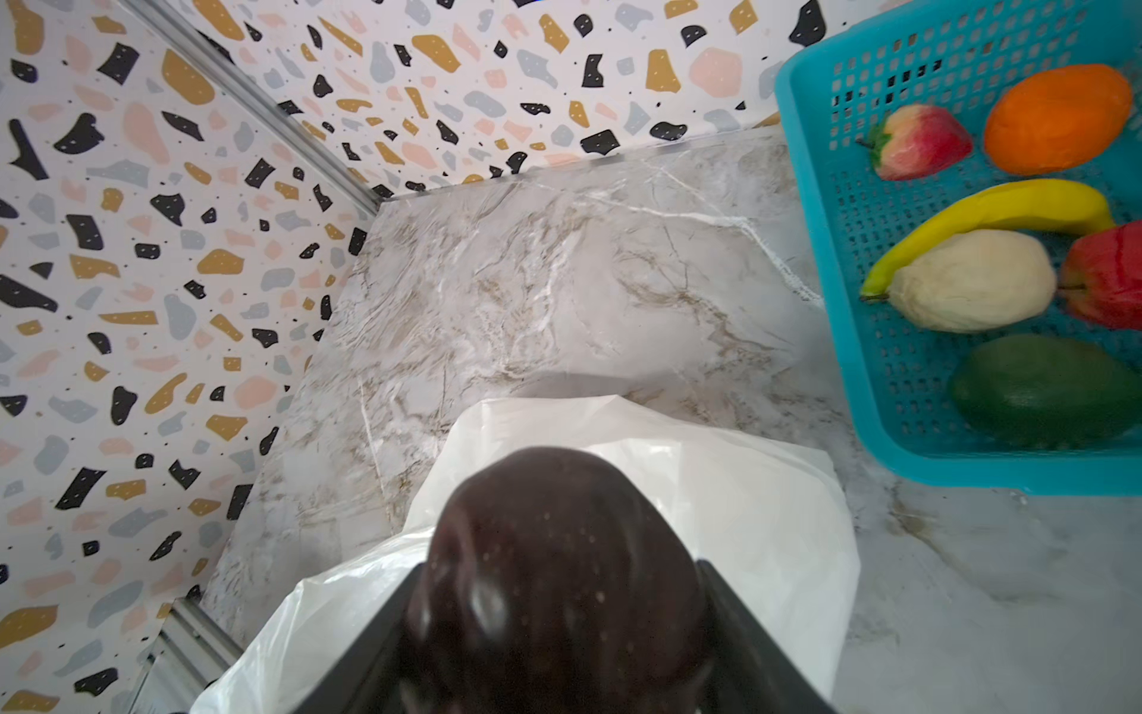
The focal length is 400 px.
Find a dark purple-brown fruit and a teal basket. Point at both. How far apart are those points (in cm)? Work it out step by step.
Dark purple-brown fruit: pixel (557, 616), depth ≈ 6.3 cm
Teal basket: pixel (941, 53), depth ≈ 33.6 cm
Difference across the image ≈ 42.1 cm
Depth difference = 33.6 − 6.3 = 27.3 cm
Distance = √(difference across the image² + depth difference²) = √(42.1² + 27.3²) = 50.2 cm
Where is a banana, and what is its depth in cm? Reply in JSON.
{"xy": [1005, 209], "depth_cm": 30.2}
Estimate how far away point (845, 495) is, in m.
0.307
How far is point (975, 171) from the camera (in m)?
0.351
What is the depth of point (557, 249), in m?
0.546
